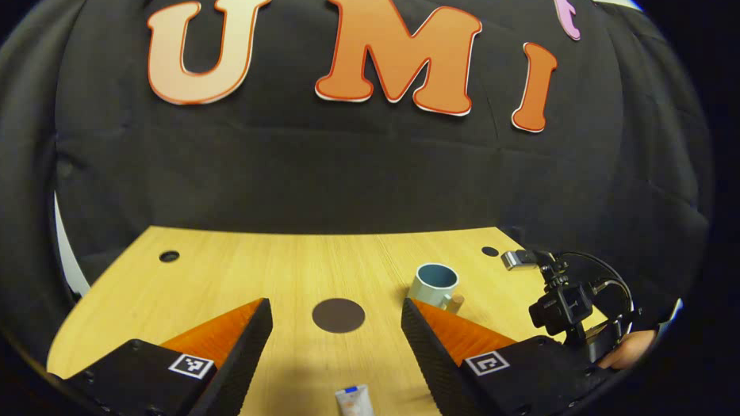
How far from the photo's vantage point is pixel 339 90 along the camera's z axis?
1.527 feet

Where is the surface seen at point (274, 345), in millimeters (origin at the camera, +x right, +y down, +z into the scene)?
(-139, 250, 322)

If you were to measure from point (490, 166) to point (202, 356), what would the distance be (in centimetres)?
75.8

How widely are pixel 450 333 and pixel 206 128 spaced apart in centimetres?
57.5

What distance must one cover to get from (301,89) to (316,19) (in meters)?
0.185

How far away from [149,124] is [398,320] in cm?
71.3

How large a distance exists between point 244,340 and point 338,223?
0.557 meters

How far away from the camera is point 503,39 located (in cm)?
47.4

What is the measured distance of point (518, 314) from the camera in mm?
426

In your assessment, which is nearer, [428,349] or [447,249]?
[428,349]

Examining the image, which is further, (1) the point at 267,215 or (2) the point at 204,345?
(1) the point at 267,215

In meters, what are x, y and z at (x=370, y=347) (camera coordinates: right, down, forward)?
(0.010, 0.255, 0.352)

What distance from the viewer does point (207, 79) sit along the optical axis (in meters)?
0.378

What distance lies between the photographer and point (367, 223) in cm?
66.5

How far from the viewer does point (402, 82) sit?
48.5 cm

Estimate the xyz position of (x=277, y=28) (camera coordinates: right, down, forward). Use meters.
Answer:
(-0.174, -0.417, 0.367)

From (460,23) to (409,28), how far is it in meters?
0.152

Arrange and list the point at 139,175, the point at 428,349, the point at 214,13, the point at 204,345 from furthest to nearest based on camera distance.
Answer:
the point at 139,175
the point at 214,13
the point at 428,349
the point at 204,345

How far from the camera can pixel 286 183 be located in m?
0.553

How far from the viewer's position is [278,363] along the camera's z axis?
0.291 meters

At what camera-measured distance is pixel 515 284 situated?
523 mm

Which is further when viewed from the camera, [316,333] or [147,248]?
[147,248]

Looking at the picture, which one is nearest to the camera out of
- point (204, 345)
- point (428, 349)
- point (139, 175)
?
point (204, 345)
